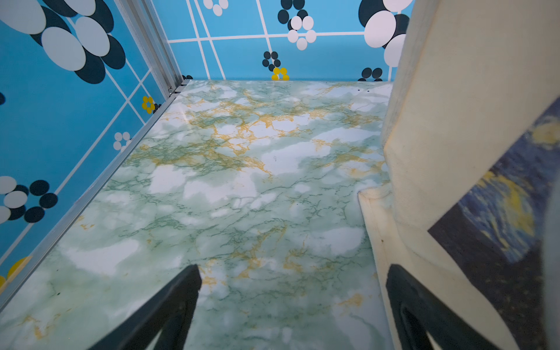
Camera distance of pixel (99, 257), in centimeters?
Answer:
Its depth is about 17.7 centimeters.
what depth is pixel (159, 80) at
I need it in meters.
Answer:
0.402 meters, roughly.
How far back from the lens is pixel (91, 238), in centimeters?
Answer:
That's 19.0 centimeters.
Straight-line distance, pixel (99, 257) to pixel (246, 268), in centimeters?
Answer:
Just about 13.6 centimeters.
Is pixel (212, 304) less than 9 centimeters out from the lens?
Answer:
no
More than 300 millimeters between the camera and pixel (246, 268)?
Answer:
no
